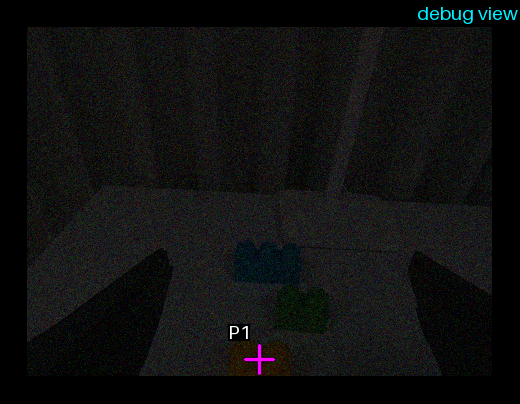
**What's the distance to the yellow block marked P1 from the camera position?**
About 0.29 meters

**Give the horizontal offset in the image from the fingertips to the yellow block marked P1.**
Left: 0.01 meters

